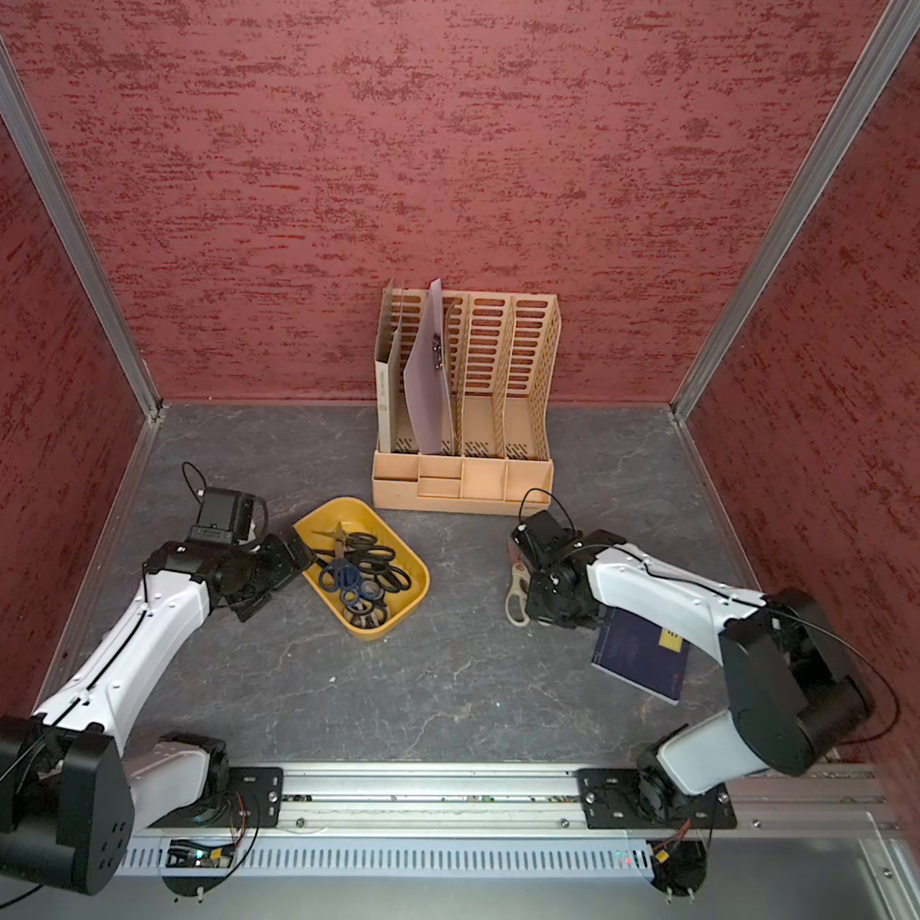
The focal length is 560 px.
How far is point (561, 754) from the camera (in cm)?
79.7
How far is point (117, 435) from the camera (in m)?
1.138
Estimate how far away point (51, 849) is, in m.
0.405
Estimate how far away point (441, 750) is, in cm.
79.8
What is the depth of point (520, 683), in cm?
86.0
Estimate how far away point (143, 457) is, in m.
1.176
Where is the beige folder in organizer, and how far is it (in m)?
(386, 422), 0.962 m
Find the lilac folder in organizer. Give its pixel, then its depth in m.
(432, 423), 1.099 m
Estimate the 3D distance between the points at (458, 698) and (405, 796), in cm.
15.1
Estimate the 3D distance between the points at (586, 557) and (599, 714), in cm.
33.9
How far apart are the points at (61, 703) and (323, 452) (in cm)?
75.5
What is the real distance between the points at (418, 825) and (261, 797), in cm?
21.5
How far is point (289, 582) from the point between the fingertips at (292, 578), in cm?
9.6
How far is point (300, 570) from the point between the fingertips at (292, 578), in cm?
9.8
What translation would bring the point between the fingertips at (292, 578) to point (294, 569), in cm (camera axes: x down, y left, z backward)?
-3.4, -2.1, 9.7
